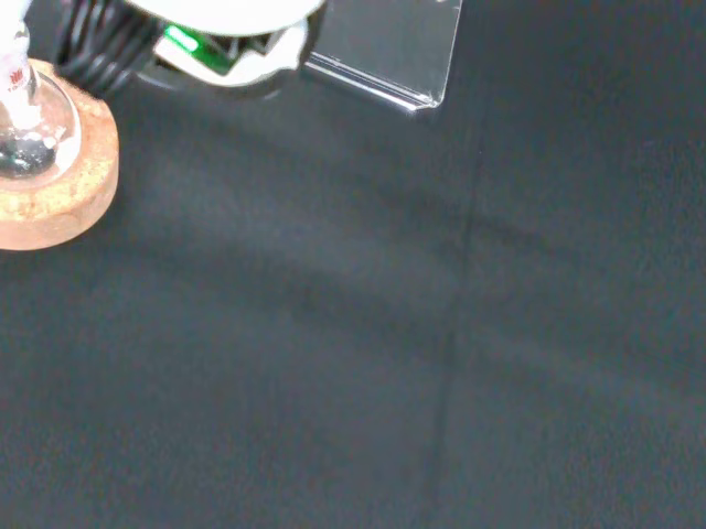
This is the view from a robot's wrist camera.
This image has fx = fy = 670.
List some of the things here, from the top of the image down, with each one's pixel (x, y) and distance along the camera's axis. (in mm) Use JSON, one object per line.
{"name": "clear plastic sheet", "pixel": [396, 52], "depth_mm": 403}
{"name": "glass round-bottom flask", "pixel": [41, 135], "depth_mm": 262}
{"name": "round cork ring", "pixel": [39, 214], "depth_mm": 270}

